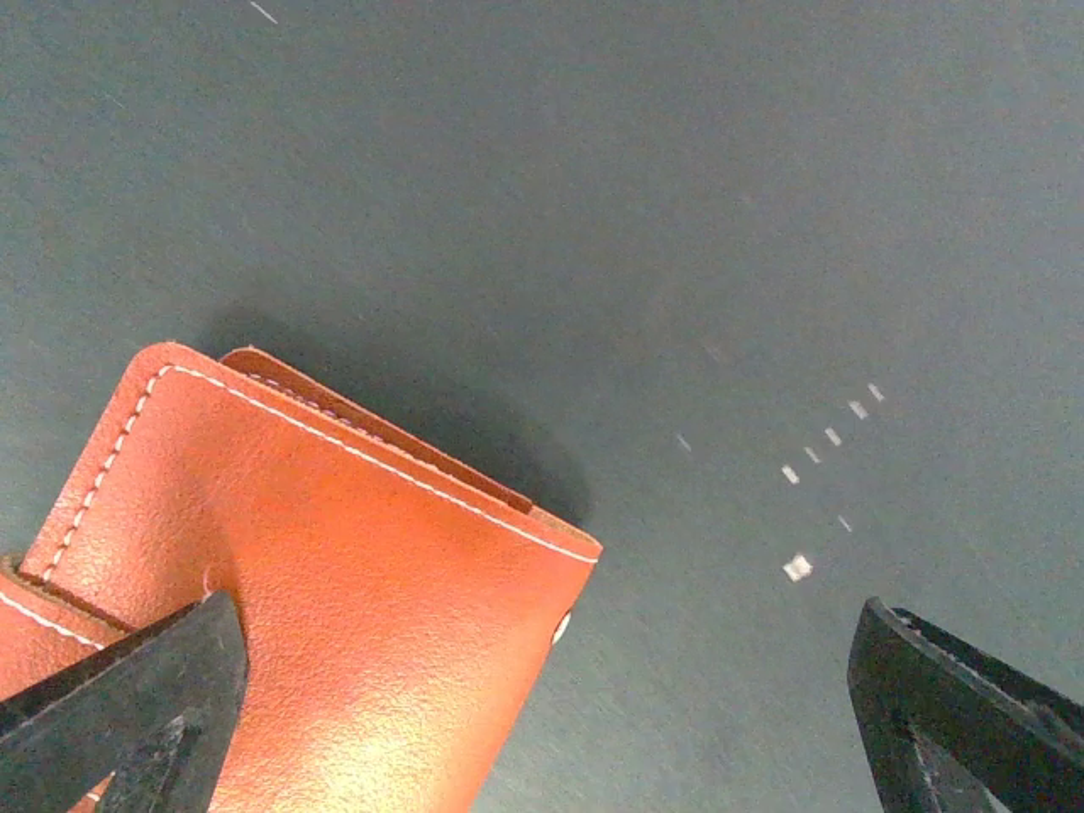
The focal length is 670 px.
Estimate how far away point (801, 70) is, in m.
0.14
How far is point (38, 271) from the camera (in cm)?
10.2
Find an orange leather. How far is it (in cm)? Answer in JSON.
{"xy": [403, 591], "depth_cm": 10.4}
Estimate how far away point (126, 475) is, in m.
0.09
